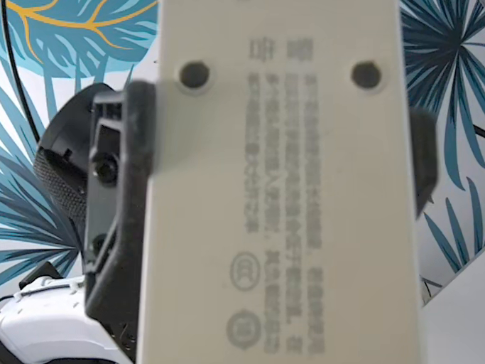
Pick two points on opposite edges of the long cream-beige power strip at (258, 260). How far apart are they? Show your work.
Actual size ≈ 4.6 cm
Edges: (144, 260), (415, 260)
Size in the image = 415 − 144 = 271 px
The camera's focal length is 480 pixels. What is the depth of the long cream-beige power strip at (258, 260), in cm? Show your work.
Distance from the camera = focal length × actual size / size in the image = 480 × 4.6 / 271 = 8.1 cm
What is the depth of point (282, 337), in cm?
7.8
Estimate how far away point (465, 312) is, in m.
0.731
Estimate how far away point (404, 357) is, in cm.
7.8
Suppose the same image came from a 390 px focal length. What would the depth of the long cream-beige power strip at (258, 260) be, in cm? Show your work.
Distance from the camera = focal length × actual size / size in the image = 390 × 4.6 / 271 = 6.6 cm
